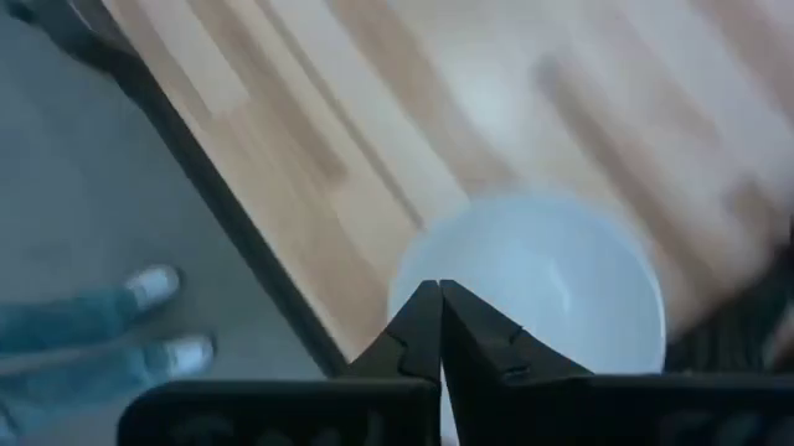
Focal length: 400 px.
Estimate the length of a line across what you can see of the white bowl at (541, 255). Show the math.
Actual size ≈ 13.8 cm
Edge pixels: (414, 240), (662, 306)
Apparent size = √((662 − 414)² + (306 − 240)²) = 257 px
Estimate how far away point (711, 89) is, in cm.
29.4
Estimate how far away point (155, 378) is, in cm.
93.8
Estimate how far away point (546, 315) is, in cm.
24.7
